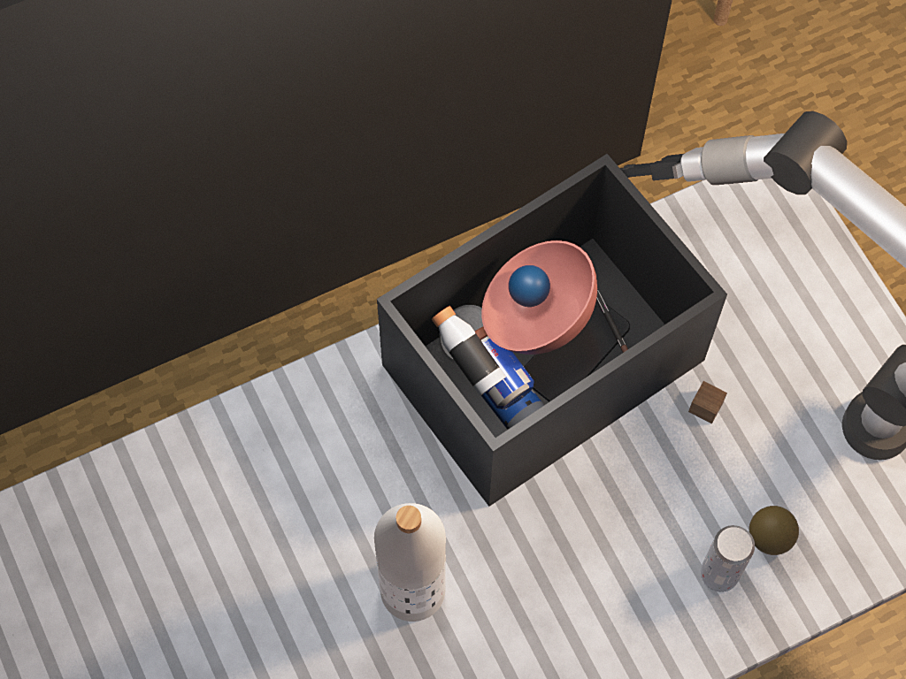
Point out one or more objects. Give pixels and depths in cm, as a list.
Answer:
- cube (707, 402): 242.1 cm
- phone (575, 355): 241.2 cm

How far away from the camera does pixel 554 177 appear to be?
323.1 centimetres

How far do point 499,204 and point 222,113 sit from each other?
2.667ft

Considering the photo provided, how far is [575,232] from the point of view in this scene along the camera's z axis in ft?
8.206

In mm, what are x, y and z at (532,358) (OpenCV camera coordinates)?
(110, 26, 2417)

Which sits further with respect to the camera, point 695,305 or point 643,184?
point 643,184

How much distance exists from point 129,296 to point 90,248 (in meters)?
0.201

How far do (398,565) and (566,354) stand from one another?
453mm

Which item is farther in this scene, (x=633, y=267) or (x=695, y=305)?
(x=633, y=267)

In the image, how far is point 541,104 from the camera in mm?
2964

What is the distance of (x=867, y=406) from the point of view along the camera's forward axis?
7.813 ft

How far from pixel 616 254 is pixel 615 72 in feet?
1.896

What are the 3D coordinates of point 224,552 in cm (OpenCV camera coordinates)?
(-31.1, 28.9, 236.8)

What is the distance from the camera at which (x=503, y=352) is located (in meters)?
2.320

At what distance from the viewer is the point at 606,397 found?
2322mm

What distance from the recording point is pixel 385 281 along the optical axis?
321.4 centimetres

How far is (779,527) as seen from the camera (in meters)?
2.317

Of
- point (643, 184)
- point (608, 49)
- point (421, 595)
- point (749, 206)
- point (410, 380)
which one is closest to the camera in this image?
point (421, 595)
